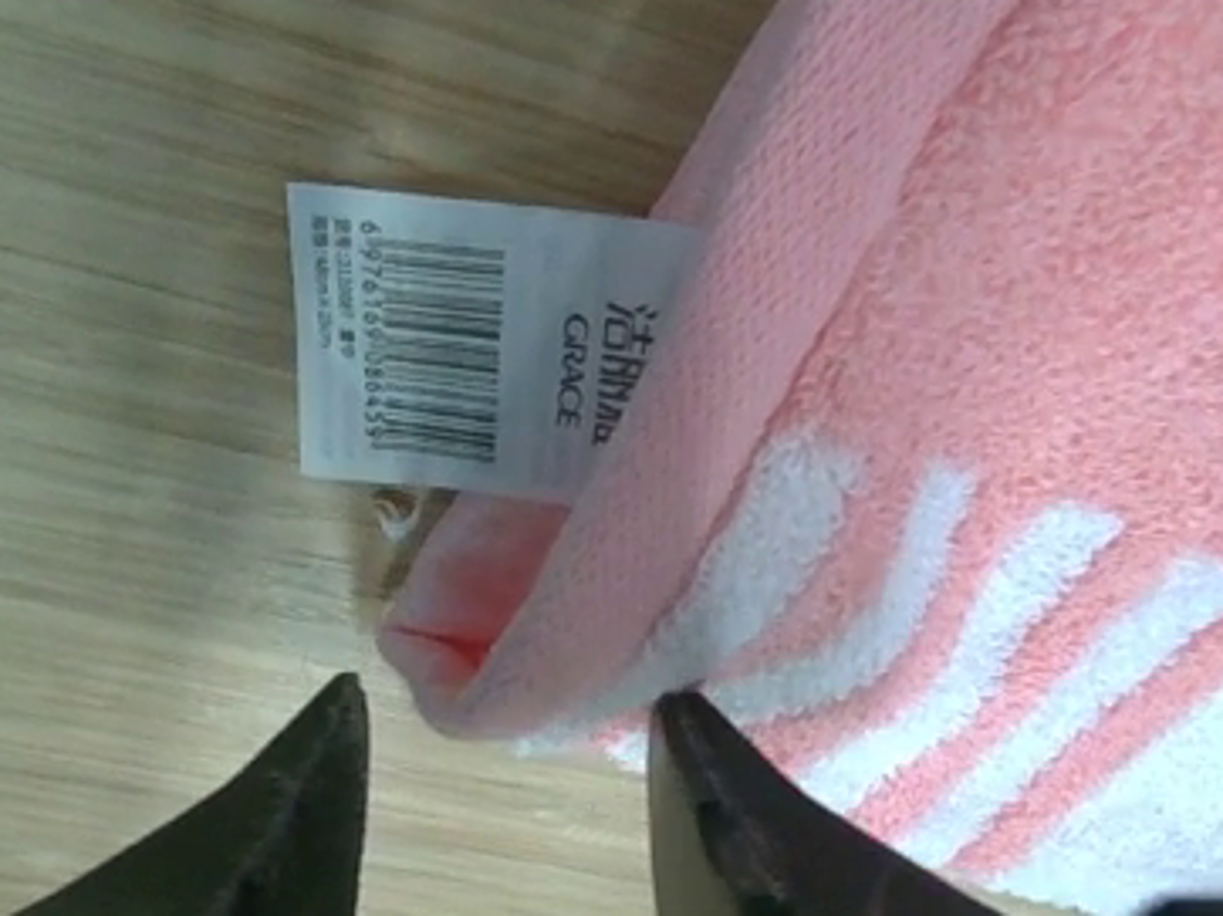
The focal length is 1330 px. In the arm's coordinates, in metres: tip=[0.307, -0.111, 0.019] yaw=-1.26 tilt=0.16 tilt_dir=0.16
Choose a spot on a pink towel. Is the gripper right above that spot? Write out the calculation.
Pink towel: pixel (1109, 468)
Where the gripper would land: (517, 709)
Error right in the picture ≈ 0.057 m
Error up in the picture ≈ 0.034 m
Picture right, in the arm's axes = (cos(yaw), sin(yaw)) = (cos(-1.26), sin(-1.26)) = (0.306, -0.952)
Picture up, in the arm's axes = (-sin(yaw), cos(yaw)) = (0.952, 0.306)
Move = error right * picture right + error up * picture up = 0.057 * (0.306, -0.952) + 0.034 * (0.952, 0.306) = (0.050, -0.044) m
New position = tip + move = (0.307, -0.111) + (0.050, -0.044) = (0.357, -0.155) m
Distance to move = sqrt(0.050^2 + (-0.044)^2) = 0.067 m
Lined up (within 0.02 m)? 0.067 >= 0.02, so no
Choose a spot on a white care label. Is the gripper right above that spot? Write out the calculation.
White care label: pixel (481, 339)
Where the gripper would land: (517, 709)
Error right in the picture ≈ -0.002 m
Error up in the picture ≈ 0.045 m
Picture right, in the arm's axes = (cos(yaw), sin(yaw)) = (cos(-1.26), sin(-1.26)) = (0.306, -0.952)
Picture up, in the arm's axes = (-sin(yaw), cos(yaw)) = (0.952, 0.306)
Move = error right * picture right + error up * picture up = -0.002 * (0.306, -0.952) + 0.045 * (0.952, 0.306) = (0.042, 0.016) m
New position = tip + move = (0.307, -0.111) + (0.042, 0.016) = (0.349, -0.095) m
Distance to move = sqrt(0.042^2 + 0.016^2) = 0.045 m
Lined up (within 0.02 m)? 0.045 >= 0.02, so no
